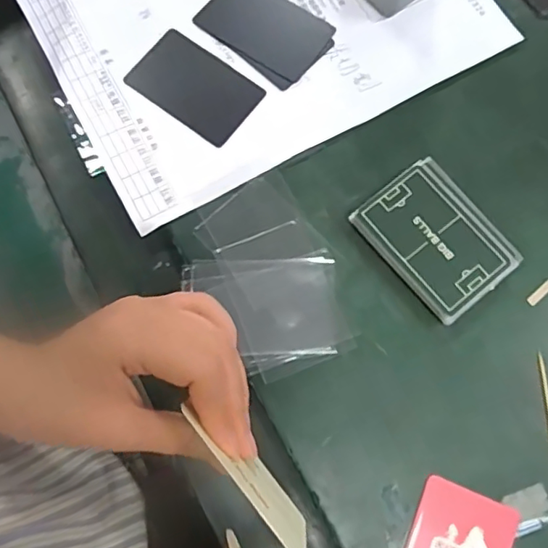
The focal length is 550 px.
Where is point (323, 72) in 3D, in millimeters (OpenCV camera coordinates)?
(34, -140, 384)

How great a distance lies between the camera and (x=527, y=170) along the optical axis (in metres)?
0.36

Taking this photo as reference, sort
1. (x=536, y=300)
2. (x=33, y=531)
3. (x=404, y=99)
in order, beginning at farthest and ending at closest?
(x=404, y=99) > (x=536, y=300) > (x=33, y=531)

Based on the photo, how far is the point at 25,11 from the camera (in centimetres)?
39.3

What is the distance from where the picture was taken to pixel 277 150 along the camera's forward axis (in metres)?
0.36

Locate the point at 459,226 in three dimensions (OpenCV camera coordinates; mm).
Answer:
(114, -29, 340)

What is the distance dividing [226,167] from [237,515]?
0.697 ft

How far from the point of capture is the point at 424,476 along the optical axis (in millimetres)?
316

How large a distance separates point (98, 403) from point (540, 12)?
394mm

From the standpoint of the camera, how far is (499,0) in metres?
0.40

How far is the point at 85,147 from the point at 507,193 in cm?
27.6

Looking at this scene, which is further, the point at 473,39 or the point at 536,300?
the point at 473,39

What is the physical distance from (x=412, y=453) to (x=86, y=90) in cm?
31.1

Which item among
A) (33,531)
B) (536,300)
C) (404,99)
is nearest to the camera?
(33,531)

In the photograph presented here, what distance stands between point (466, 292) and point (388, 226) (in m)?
0.06

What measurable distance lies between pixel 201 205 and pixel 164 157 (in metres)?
0.04

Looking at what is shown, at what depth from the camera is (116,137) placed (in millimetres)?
364

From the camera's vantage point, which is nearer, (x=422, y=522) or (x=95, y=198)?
(x=422, y=522)

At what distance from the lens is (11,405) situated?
0.26 m

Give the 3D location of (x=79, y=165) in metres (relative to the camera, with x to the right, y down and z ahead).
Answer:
(-0.129, -0.072, 0.368)

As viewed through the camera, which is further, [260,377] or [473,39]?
[473,39]

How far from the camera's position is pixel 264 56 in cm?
38.3

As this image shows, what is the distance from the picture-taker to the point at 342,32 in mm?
392
